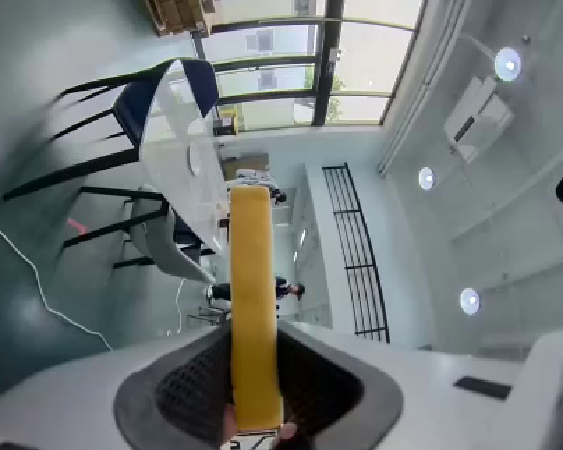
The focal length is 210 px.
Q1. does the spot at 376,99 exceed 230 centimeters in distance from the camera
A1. Yes.

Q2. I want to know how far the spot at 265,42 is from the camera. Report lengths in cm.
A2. Roughly 322.7 centimeters from the viewpoint.

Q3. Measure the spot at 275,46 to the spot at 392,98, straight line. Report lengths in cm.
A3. Around 316.8 centimeters, point to point.

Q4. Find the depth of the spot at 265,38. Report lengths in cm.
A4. It's about 315.4 centimeters away.

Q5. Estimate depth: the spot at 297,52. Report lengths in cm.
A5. Estimated at 348.5 centimeters.

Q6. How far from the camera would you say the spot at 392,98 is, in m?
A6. It's roughly 4.602 meters from the lens.

